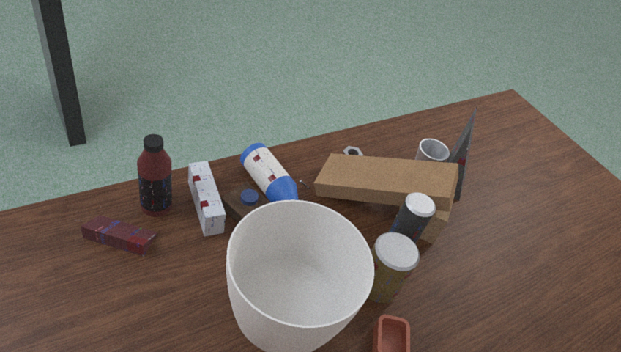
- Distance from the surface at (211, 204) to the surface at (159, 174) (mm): 101 millimetres
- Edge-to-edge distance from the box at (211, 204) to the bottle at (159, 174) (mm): 39 millimetres
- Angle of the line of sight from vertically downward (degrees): 45 degrees
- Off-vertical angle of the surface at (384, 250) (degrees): 89 degrees
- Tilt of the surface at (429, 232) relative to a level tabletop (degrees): 90 degrees
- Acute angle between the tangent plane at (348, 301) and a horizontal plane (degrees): 79 degrees
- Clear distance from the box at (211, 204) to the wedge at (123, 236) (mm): 74 millimetres
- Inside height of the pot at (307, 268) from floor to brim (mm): 132 millimetres
